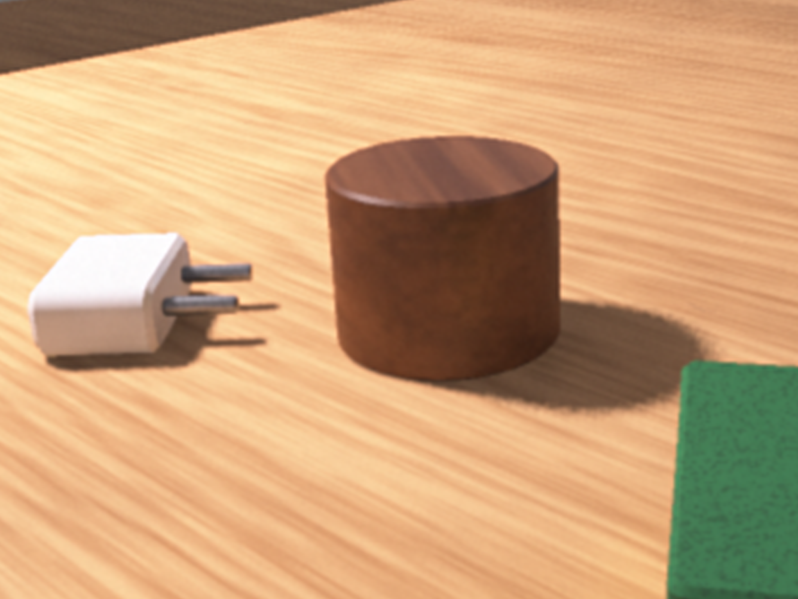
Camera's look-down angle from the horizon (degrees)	23
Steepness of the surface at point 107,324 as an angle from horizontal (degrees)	88
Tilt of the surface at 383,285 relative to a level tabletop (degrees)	90
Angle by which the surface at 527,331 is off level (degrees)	90
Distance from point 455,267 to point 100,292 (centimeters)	7.8
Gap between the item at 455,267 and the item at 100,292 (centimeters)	2.2
